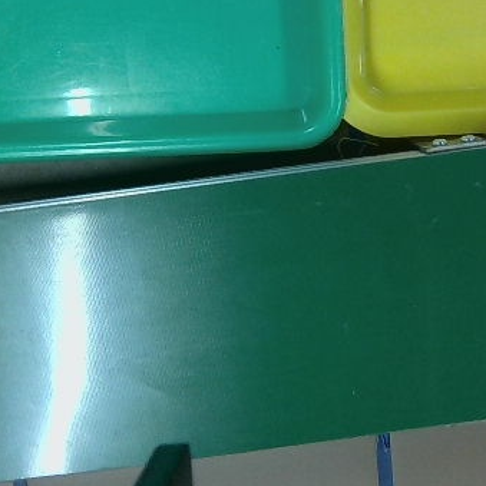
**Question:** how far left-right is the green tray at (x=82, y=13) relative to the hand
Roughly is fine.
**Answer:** 16 cm left

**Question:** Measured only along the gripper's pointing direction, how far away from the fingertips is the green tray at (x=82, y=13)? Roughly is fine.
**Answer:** 24 cm

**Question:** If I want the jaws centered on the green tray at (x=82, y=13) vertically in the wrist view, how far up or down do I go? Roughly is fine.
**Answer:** 15 cm up

